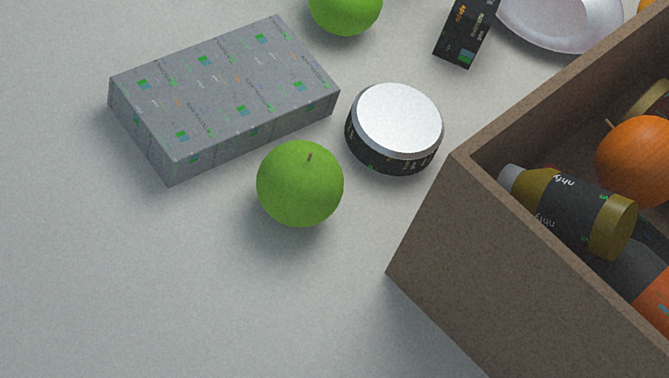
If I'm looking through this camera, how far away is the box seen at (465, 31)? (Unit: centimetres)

100.2

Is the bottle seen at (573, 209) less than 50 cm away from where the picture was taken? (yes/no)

no

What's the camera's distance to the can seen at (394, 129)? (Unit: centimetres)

92.9

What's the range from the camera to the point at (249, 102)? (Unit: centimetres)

90.6

